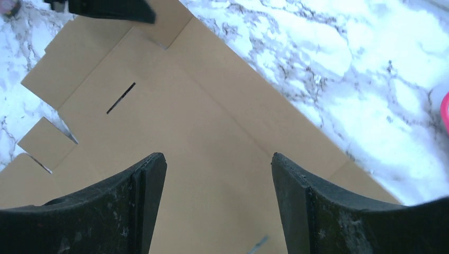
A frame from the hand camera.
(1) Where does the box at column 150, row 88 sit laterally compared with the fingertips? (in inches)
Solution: 3.8 inches to the left
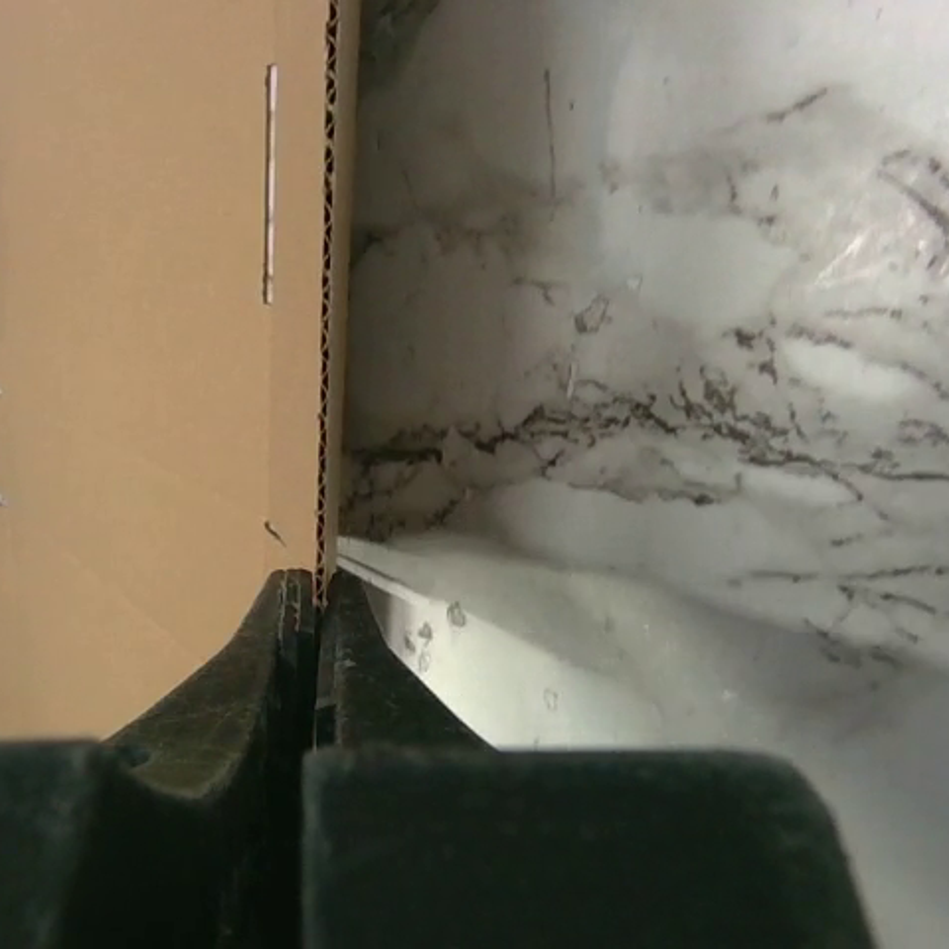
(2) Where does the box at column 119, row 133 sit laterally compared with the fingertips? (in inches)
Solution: 3.0 inches to the left
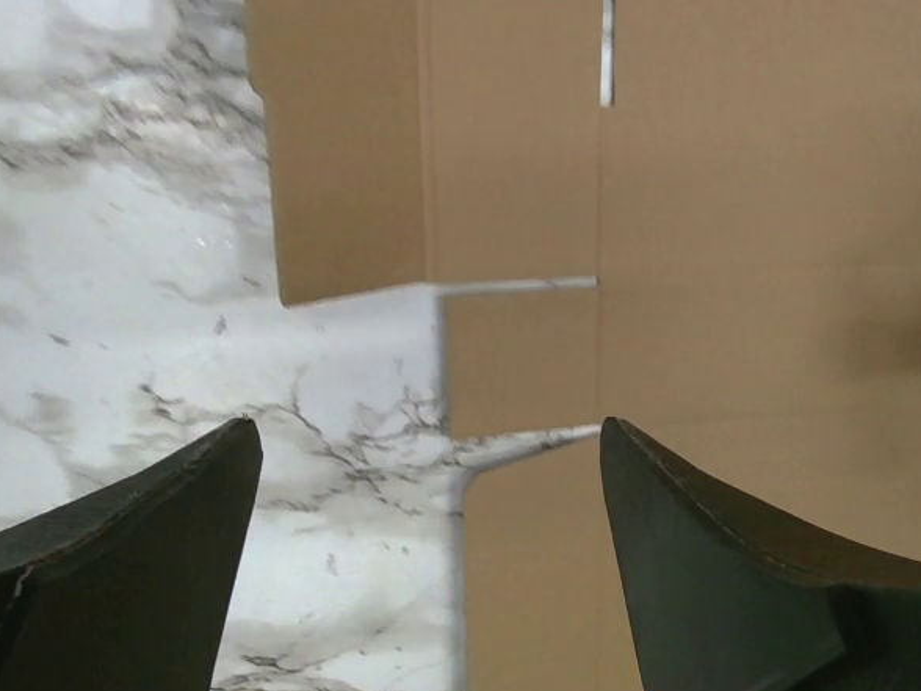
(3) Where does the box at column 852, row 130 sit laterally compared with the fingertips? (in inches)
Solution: 6.0 inches to the right
